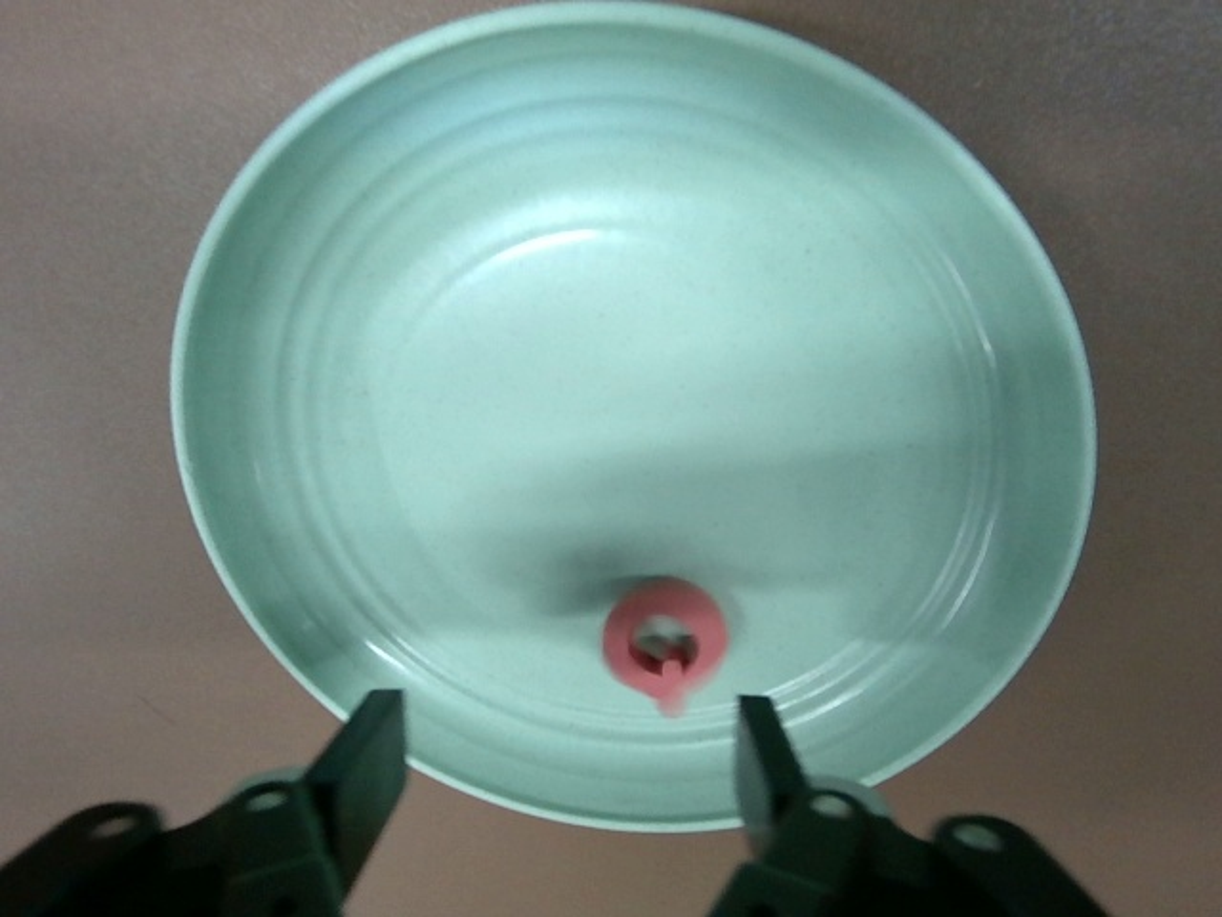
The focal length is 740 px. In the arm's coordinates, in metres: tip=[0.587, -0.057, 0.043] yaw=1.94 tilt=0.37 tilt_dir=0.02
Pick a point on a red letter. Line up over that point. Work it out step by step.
Red letter: at (665, 642)
Going straight down, the gripper lands at: (598, 632)
Gap right in the image ≈ 0.019 m
Gap up in the image ≈ -0.002 m
Image right, in the arm's axes = (cos(yaw), sin(yaw)) = (cos(1.94), sin(1.94)) = (-0.361, 0.933)
Image up, in the arm's axes = (-sin(yaw), cos(yaw)) = (-0.933, -0.361)
Move = gap right · image right + gap up · image up = 0.019 · (-0.361, 0.933) + (-0.002) · (-0.933, -0.361) = (-0.005, 0.018) m
Goal = tip + move = (0.587, -0.057) + (-0.005, 0.018) = (0.582, -0.039) m
Distance to move = √((-0.005)² + 0.018²) = 0.019 m
Lined up already (within 0.02 m)? 0.019 < 0.02, so yes
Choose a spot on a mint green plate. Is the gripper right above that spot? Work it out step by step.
Mint green plate: at (344, 251)
Going straight down, the gripper lands at: (598, 632)
Gap right in the image ≈ -0.053 m
Gap up in the image ≈ 0.102 m
Image right, in the arm's axes = (cos(yaw), sin(yaw)) = (cos(1.94), sin(1.94)) = (-0.361, 0.933)
Image up, in the arm's axes = (-sin(yaw), cos(yaw)) = (-0.933, -0.361)
Move = gap right · image right + gap up · image up = -0.053 · (-0.361, 0.933) + 0.102 · (-0.933, -0.361) = (-0.076, -0.086) m
Goal = tip + move = (0.587, -0.057) + (-0.076, -0.086) = (0.511, -0.143) m
Distance to move = √((-0.076)² + (-0.086)²) = 0.115 m
Lined up (within 0.02 m)? 0.115 ≥ 0.02, so no
